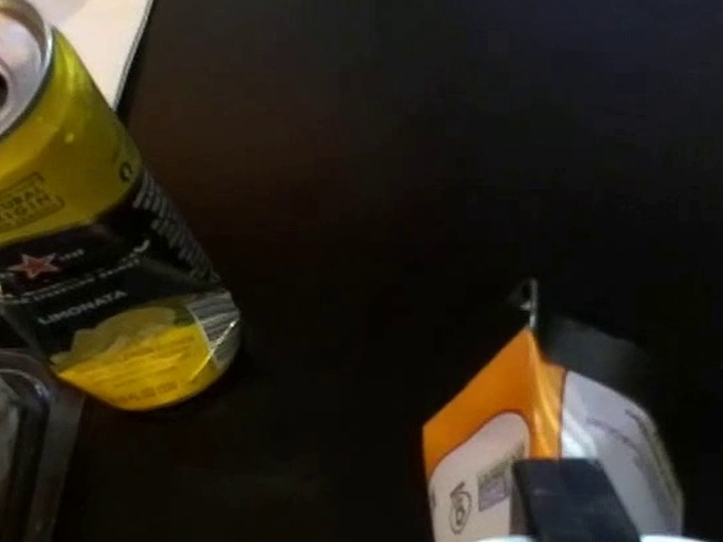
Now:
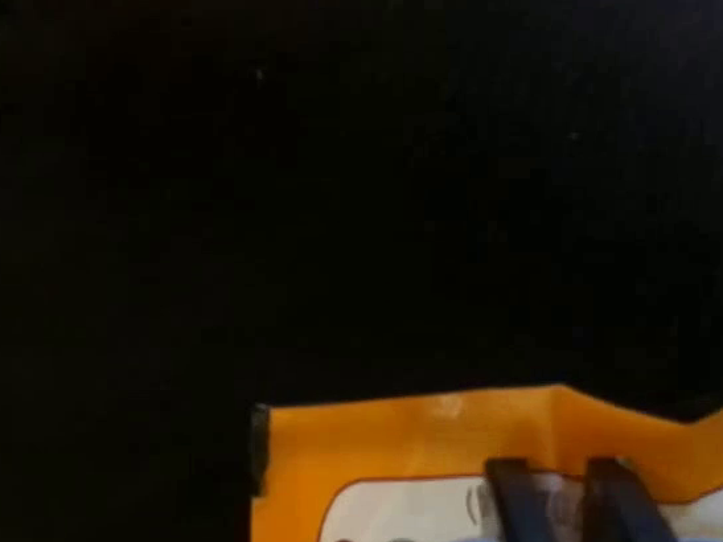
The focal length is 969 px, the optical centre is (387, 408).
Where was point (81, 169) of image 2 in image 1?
[363, 481]
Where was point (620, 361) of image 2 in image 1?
out of view
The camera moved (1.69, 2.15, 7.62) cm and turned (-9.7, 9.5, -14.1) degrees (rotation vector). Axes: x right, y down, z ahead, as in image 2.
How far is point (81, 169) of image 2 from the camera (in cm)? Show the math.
Match in image 1: (363, 481)
Lens distortion: small
Corrected for the turn = (363, 481) rotated by (9.7, -9.5, 14.1) degrees = (204, 289)
Shift in x = 204 - 81 = 123 px
Pixels from centre = 204 - 387 = -183 px
Depth = (focal length * move right - pixels from centre * move ahead) / shift = (969 * 1.69 - (-183) * 7.62) / 123 = (1637.61 - (-1394.46)) / 123 = 3032.07 / 123 = 24.7 cm
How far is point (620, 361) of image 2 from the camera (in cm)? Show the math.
Match in image 1: out of view, so can't triangulate
Depth by eye: about 23.5 cm
